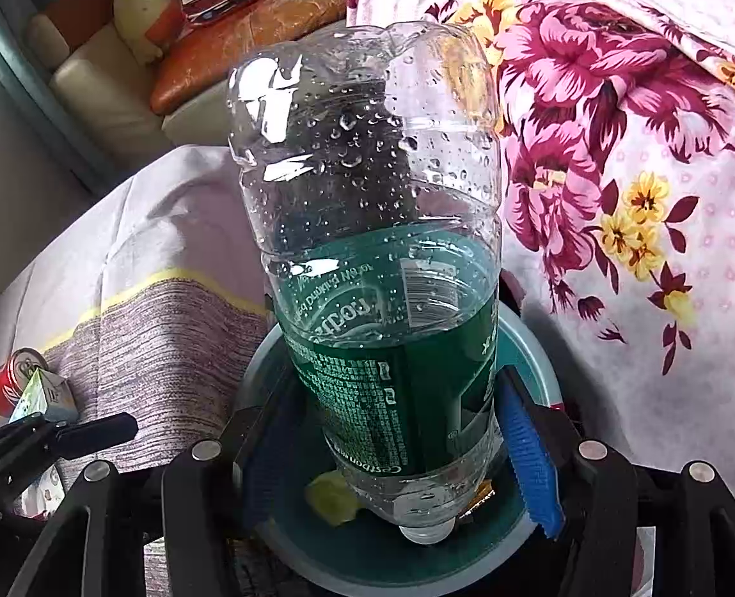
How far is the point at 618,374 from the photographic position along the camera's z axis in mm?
203

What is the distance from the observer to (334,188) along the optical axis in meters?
0.078

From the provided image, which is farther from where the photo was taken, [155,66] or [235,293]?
[155,66]

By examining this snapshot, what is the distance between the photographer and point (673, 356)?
0.478 feet

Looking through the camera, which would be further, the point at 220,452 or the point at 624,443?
the point at 624,443

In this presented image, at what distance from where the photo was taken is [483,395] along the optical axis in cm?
10.5

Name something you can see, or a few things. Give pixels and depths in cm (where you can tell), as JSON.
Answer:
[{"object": "bin", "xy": [292, 555], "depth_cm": 22.3}, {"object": "clear plastic bottle", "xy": [369, 222]}]

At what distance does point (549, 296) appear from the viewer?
0.256 meters

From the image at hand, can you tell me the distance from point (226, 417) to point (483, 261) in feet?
0.861

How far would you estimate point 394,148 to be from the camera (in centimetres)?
7.5

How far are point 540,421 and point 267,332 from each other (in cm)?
32.2

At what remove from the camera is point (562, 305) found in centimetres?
23.3

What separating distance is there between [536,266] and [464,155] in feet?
0.734

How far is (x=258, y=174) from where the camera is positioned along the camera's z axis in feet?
0.269

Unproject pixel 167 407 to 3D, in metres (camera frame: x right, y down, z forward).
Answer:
(-0.142, 0.078, 0.246)

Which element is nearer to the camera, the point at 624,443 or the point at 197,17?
the point at 624,443

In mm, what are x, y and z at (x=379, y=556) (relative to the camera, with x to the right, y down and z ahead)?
(5, 194, 250)

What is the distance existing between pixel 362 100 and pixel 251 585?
0.932ft
